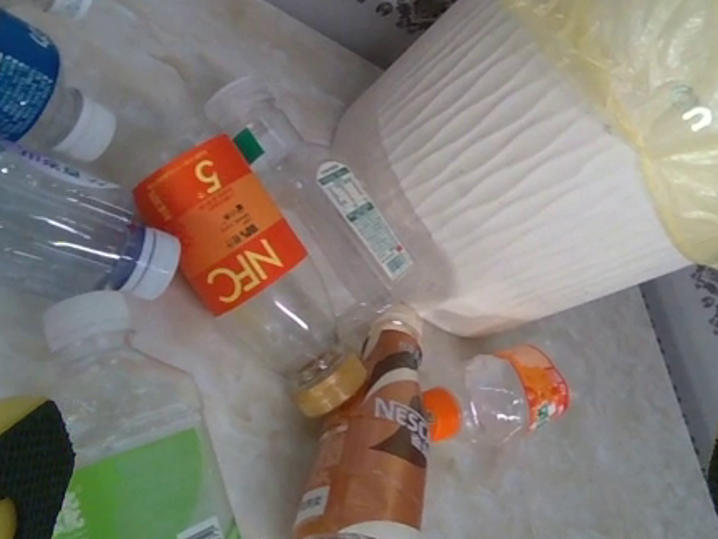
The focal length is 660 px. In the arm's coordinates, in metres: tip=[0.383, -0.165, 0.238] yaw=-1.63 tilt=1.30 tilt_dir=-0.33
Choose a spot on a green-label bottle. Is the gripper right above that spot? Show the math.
Green-label bottle: at (137, 508)
Spot straight below the gripper: below the image
Offset right in the image ≈ 0.038 m
Offset up in the image ≈ 0.033 m
Image right, in the arm's axes = (cos(yaw), sin(yaw)) = (cos(-1.63), sin(-1.63)) = (-0.059, -0.998)
Image up, in the arm's axes = (-sin(yaw), cos(yaw)) = (0.998, -0.059)
Move = offset right · image right + offset up · image up = 0.038 · (-0.059, -0.998) + 0.033 · (0.998, -0.059) = (0.031, -0.040) m
New position = tip + move = (0.383, -0.165) + (0.031, -0.040) = (0.414, -0.205) m
Length of the move = √(0.031² + (-0.040)²) = 0.051 m
Lined up (within 0.02 m)? 0.051 ≥ 0.02, so no
